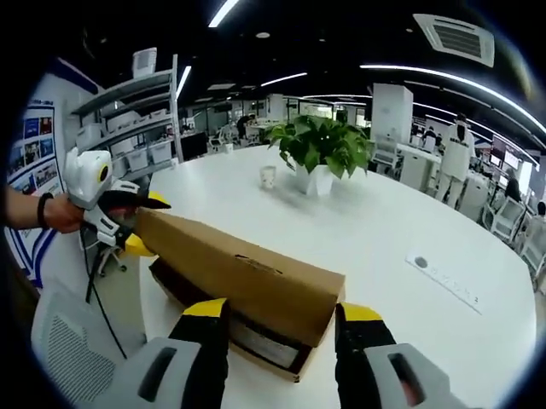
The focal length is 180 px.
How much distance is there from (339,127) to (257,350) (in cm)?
62.0

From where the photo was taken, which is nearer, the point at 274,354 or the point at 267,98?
the point at 274,354

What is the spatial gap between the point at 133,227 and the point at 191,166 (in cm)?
113.0

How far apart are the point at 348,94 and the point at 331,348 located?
6.392 m

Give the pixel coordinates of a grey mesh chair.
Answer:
[68,349]

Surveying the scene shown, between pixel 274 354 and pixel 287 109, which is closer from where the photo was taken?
pixel 274 354

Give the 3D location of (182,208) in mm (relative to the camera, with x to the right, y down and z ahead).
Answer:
(-381, -45, 610)

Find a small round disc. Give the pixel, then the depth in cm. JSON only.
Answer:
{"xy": [420, 262], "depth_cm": 35.4}

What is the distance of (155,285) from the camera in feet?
1.018

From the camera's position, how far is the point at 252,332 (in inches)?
7.56

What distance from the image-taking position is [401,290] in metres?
0.297

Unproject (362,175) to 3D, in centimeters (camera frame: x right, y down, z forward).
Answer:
(44.3, -24.5, 91.2)

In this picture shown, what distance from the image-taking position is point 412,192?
2.435 ft

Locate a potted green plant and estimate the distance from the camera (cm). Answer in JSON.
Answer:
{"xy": [320, 149], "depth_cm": 54.2}

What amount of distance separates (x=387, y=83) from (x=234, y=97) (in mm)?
5082

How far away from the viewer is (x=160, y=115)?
2130 millimetres

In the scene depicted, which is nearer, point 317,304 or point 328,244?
point 317,304

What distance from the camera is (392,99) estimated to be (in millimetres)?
3571

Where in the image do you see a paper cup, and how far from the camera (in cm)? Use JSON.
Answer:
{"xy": [268, 177], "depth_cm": 71.1}

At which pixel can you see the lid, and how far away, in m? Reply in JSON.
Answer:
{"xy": [239, 273], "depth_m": 0.117}

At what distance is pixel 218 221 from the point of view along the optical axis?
20.69 inches

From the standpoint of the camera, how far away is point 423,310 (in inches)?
9.55
